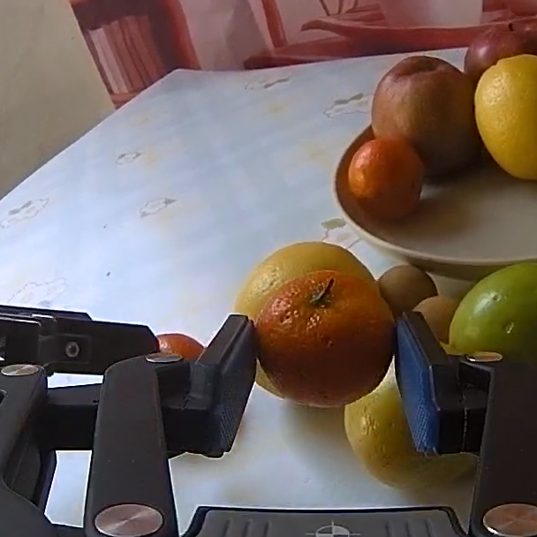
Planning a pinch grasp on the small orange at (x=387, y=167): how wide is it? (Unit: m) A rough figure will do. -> 0.04 m
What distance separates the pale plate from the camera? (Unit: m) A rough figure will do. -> 0.31 m
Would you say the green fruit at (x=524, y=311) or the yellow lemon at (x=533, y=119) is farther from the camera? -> the yellow lemon
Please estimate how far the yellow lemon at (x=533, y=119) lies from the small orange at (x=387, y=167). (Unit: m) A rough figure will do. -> 0.07 m
